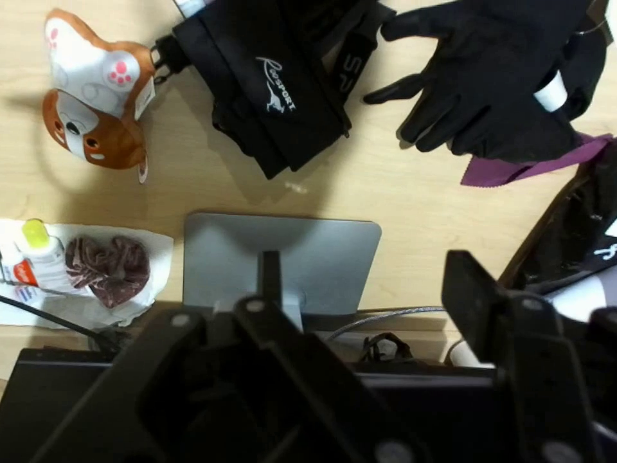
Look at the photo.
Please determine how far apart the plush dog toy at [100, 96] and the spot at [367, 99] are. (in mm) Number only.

259

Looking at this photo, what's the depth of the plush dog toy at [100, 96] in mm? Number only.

382

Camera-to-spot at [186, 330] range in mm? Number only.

109

